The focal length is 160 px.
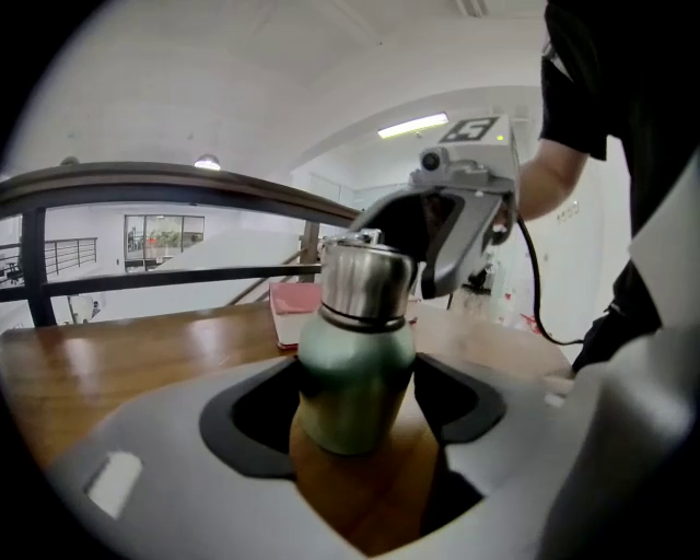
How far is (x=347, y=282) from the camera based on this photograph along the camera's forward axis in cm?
8.0

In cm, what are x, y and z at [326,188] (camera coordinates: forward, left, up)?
(329.8, 56.9, 197.4)

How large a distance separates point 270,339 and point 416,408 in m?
0.20

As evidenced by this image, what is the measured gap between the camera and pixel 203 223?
3907mm

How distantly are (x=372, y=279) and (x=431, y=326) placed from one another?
11.49 inches

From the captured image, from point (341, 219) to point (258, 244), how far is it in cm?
157.9

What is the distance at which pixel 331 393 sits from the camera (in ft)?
0.27

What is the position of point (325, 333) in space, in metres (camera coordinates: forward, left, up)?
(0.086, 0.015, -0.030)

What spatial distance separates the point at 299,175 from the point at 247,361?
3.40 metres

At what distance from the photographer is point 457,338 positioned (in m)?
0.26

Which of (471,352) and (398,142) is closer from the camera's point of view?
(471,352)

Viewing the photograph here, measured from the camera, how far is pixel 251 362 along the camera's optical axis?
158 mm

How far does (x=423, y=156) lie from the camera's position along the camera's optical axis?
0.12 metres

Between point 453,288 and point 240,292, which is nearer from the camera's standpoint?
point 453,288

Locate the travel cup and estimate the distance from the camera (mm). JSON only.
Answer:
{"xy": [356, 376], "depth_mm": 79}

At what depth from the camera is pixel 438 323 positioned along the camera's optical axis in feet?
1.07

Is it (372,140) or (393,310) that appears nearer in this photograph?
(393,310)

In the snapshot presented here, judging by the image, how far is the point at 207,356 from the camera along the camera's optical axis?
0.15 metres
